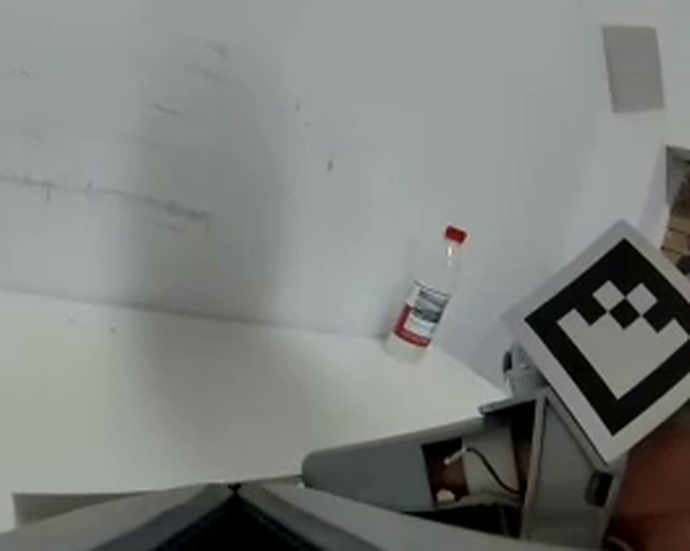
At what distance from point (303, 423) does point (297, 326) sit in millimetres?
255

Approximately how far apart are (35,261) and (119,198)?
0.13 metres

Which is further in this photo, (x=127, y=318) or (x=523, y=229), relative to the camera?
(x=523, y=229)

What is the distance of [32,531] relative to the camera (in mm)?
57

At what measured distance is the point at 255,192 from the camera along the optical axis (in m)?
0.53

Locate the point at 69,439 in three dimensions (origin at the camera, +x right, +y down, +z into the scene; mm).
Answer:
(-197, 125, 232)

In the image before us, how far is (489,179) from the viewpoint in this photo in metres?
0.80

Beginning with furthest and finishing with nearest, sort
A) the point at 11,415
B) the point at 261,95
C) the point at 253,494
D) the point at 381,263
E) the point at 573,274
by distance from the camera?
the point at 381,263, the point at 261,95, the point at 11,415, the point at 573,274, the point at 253,494

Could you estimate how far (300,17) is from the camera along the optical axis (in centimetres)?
48.6

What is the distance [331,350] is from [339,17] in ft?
1.61

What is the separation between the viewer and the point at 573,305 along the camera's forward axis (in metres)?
0.14

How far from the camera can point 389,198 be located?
664 millimetres

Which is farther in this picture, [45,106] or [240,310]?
[240,310]

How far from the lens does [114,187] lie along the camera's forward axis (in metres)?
0.41

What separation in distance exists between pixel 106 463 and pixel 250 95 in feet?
1.49

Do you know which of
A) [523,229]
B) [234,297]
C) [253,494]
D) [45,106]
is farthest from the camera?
[523,229]

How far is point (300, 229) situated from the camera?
1.920 ft

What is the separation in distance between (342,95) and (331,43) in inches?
3.01

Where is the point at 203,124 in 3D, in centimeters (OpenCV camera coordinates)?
(-17.2, -19.4, 45.8)

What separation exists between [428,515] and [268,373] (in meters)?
0.33

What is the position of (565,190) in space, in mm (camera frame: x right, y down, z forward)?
(567, -212, 993)

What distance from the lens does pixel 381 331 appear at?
2.460 feet
